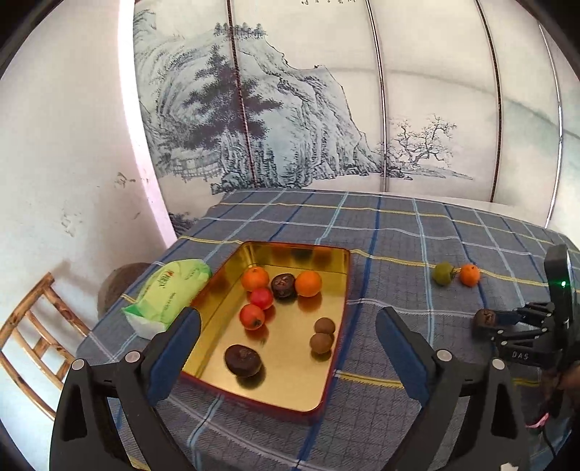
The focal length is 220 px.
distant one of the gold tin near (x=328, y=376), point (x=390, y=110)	point (x=390, y=110)
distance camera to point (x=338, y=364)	21.6 centimeters
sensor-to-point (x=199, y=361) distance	23.3 centimeters
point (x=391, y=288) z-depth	30.1 centimeters
